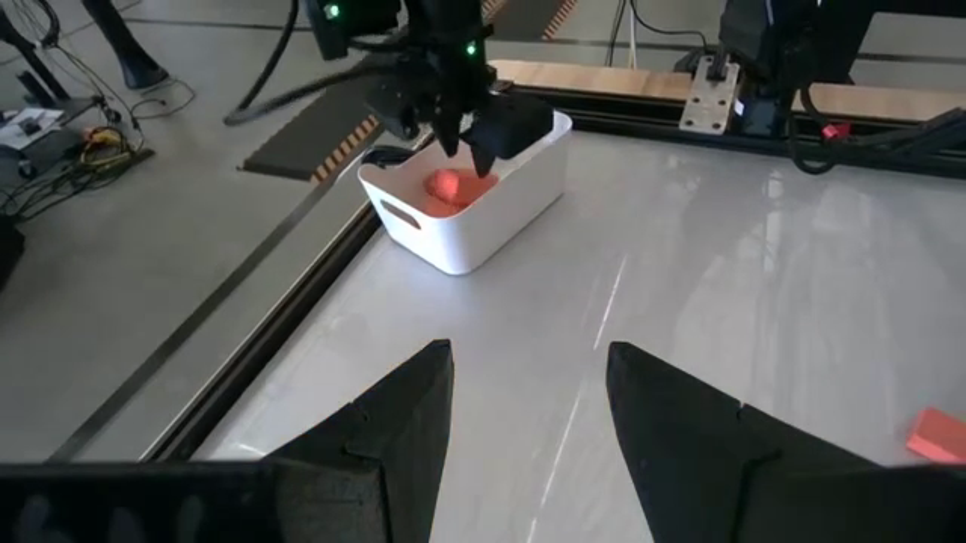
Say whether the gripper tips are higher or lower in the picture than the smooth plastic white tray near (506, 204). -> The gripper tips are lower in the picture.
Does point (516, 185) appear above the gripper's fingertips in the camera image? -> Yes.
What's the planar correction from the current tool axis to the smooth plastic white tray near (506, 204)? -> To line the gripper up with the smooth plastic white tray near (506, 204) in its own frame, it should move 1 centimeter right and 4 centimeters down.
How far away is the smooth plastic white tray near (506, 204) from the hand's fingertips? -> Around 37 centimeters to the smooth plastic white tray near (506, 204).
